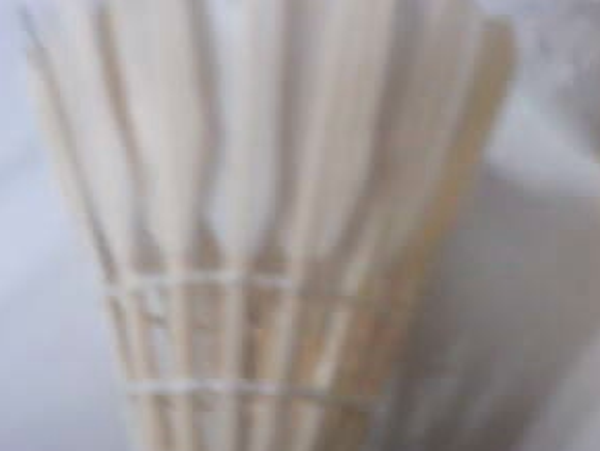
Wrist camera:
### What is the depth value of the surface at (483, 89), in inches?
4.6 inches

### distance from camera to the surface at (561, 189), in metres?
0.161 metres

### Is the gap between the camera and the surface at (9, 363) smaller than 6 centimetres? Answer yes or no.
No

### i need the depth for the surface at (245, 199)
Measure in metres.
0.106 metres

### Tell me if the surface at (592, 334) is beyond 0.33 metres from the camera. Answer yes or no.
No

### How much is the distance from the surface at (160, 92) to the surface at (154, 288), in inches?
0.9 inches

